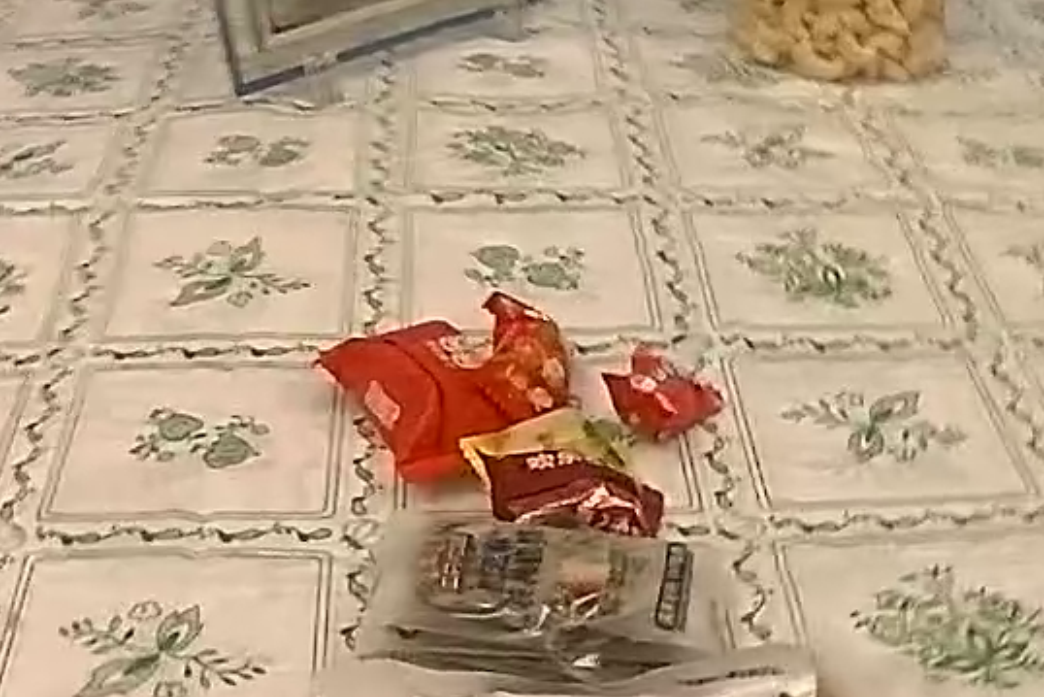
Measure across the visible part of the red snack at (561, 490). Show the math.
Actual size ~ 4.7 cm
Edges: (486, 481), (663, 504)
Apparent size = sqrt((663 - 486)**2 + (504 - 481)**2) = 178 px
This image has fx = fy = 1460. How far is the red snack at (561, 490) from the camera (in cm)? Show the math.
Distance from the camera = focal length * actual size / apparent size = 1460 * 4.7 / 178 = 38.6 cm
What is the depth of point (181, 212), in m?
0.507
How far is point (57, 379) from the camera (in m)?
0.433
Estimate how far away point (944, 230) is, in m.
0.530
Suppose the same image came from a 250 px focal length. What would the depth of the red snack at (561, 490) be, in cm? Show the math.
Distance from the camera = focal length * actual size / apparent size = 250 * 4.7 / 178 = 6.6 cm
